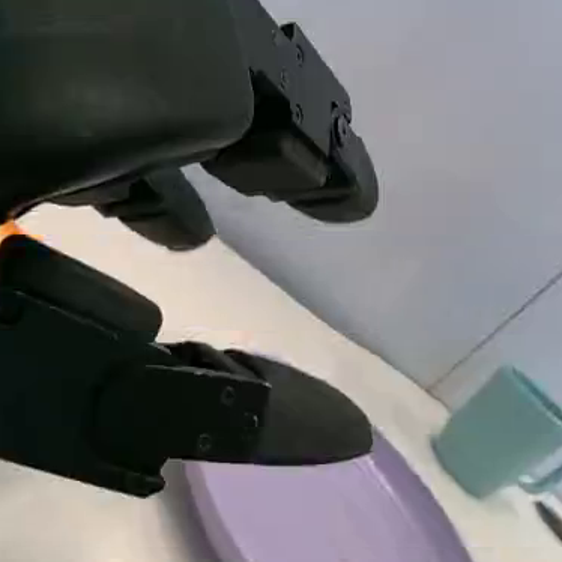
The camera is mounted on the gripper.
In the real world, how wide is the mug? about 111 mm
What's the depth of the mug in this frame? about 478 mm
